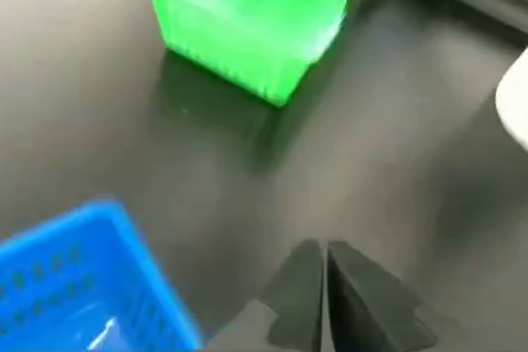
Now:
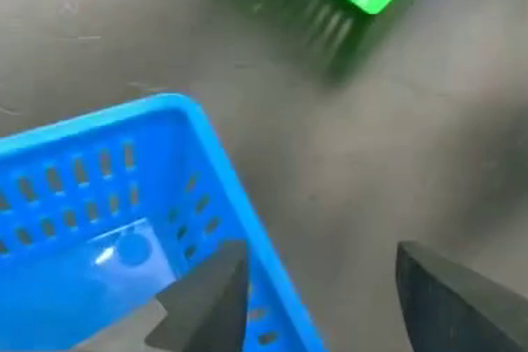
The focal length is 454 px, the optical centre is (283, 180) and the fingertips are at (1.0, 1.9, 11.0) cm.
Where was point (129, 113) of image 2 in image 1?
[64, 224]
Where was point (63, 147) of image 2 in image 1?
[19, 255]
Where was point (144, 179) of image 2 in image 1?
[90, 269]
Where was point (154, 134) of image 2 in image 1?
[88, 236]
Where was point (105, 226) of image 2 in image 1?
[67, 308]
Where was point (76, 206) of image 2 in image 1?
[39, 296]
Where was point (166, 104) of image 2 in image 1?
[93, 213]
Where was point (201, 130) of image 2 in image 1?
[123, 230]
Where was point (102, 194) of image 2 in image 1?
[59, 285]
